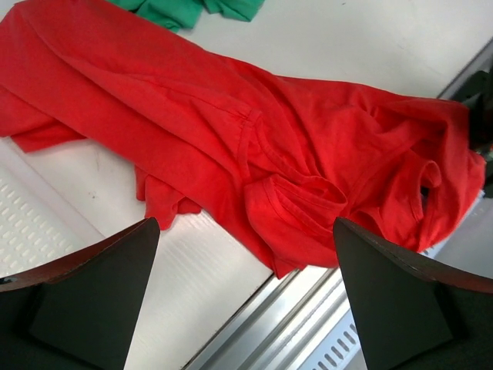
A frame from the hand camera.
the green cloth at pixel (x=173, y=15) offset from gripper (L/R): left 88 mm
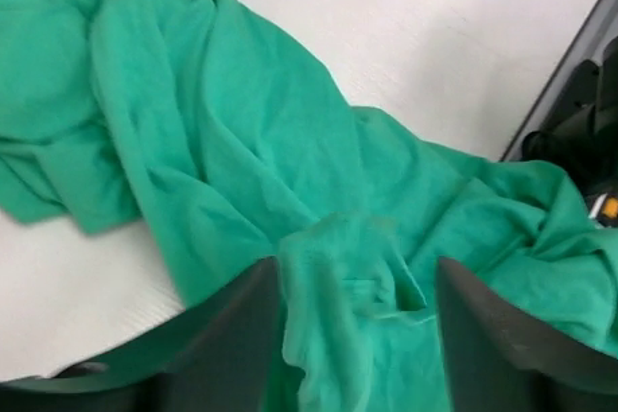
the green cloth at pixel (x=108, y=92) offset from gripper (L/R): left 140 mm
